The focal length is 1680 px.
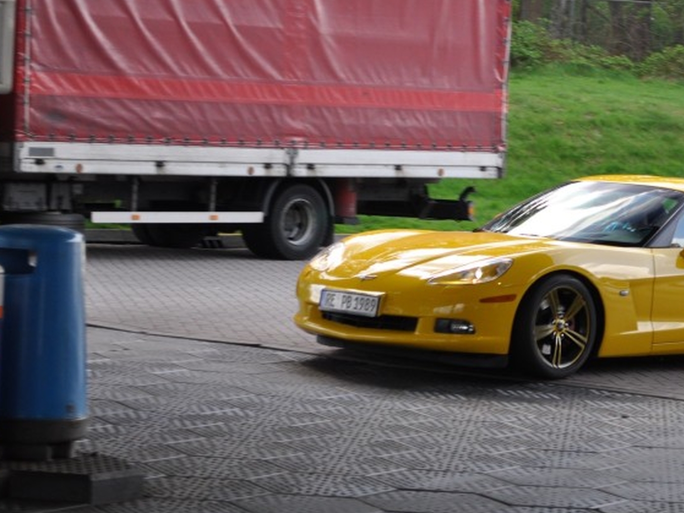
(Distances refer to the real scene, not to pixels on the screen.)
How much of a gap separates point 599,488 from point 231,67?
37.3 ft

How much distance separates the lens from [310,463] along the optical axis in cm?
784

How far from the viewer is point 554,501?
23.7ft

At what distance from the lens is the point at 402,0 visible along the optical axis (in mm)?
19383

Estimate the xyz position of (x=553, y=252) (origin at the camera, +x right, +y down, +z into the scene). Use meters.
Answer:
(1.35, -0.02, 10.65)

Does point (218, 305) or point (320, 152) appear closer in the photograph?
point (218, 305)

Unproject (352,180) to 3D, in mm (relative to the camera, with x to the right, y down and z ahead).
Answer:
(129, -896, 19910)

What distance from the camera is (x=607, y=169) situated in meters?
29.7

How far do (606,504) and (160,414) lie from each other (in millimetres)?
2767

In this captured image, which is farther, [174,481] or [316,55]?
[316,55]

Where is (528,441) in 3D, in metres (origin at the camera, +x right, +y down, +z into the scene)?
(0.96, 0.95, 8.63)

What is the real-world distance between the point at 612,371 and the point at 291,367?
7.19 ft

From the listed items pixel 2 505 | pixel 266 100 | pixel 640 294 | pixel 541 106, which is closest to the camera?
pixel 2 505

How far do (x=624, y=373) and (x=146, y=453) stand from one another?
434 centimetres

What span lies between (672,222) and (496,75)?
905cm

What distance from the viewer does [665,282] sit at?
11.1m

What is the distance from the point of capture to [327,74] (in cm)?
1884

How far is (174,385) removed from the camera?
32.7 feet

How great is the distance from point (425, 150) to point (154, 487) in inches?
505

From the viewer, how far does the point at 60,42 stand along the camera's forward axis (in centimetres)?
1705

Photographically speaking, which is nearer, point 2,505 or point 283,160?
point 2,505

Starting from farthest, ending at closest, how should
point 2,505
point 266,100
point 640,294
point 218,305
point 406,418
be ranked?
point 266,100 > point 218,305 > point 640,294 > point 406,418 > point 2,505

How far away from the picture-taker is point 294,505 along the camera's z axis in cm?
699
